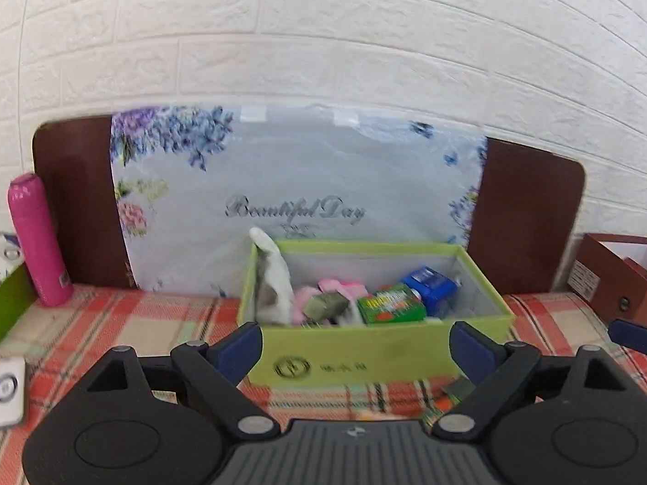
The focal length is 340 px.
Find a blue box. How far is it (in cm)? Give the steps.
Pixel: (430, 284)
Edge pixels: (419, 269), (450, 309)
Span in pixels = sqrt((450 - 419)^2 + (309 - 269)^2) = 51 px
True span ≈ 6.9 cm
Depth = focal length * true span / span in pixels = 340 * 6.9 / 51 = 46.0 cm
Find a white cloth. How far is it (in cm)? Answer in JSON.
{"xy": [274, 280], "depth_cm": 37.2}
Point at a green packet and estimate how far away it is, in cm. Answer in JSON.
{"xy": [391, 306], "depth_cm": 36.5}
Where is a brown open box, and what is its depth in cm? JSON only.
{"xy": [638, 277], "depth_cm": 39.1}
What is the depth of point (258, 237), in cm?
40.3
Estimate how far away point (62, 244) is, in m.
0.38
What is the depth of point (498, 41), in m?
0.37
